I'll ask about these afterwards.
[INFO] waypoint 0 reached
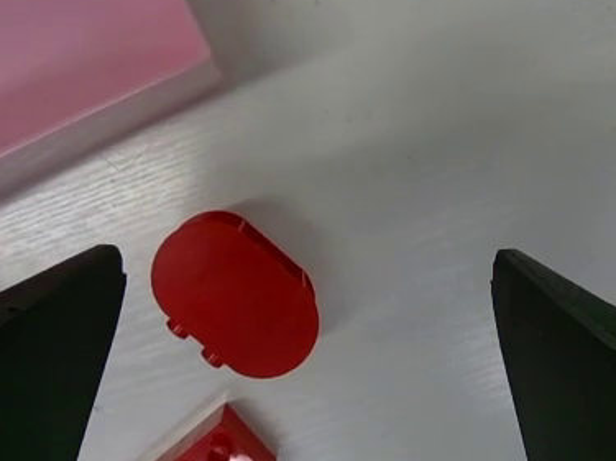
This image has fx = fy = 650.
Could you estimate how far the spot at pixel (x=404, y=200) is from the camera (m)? 0.250 metres.
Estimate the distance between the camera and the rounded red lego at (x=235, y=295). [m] 0.221 metres.
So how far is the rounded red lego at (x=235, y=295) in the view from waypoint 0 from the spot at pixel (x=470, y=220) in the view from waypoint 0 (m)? 0.097 metres.
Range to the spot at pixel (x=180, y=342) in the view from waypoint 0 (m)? 0.256 metres.
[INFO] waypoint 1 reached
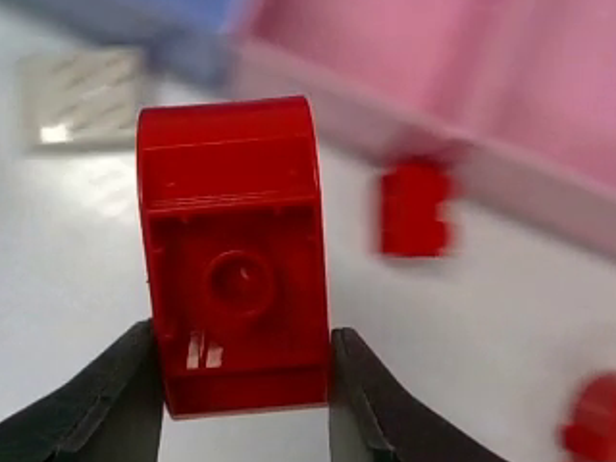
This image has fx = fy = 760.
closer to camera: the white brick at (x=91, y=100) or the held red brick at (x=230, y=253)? The held red brick.
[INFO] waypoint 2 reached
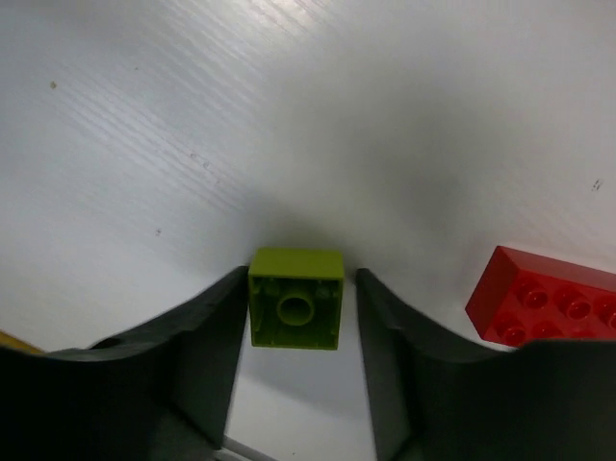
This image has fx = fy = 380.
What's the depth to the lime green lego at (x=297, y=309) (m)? 0.139 metres.
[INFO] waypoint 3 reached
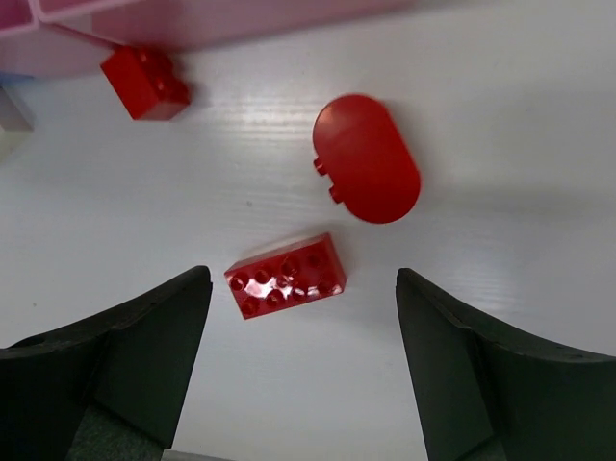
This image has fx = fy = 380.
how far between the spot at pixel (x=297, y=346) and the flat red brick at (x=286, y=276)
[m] 0.059 metres.
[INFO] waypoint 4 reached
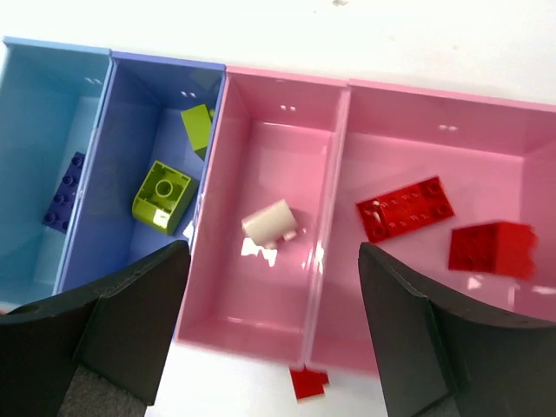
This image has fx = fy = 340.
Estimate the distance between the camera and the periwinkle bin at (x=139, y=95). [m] 0.244 metres.
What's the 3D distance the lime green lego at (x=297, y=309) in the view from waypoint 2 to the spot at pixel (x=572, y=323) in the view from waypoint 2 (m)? 0.099 metres.
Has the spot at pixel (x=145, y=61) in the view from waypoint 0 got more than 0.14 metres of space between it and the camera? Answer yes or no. Yes.
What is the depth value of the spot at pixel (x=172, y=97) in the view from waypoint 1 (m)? 0.280 metres.
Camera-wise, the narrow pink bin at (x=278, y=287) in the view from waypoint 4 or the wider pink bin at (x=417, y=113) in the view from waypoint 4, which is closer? The wider pink bin.
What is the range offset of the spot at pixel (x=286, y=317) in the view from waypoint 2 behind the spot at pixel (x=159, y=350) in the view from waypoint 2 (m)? 0.067 metres.
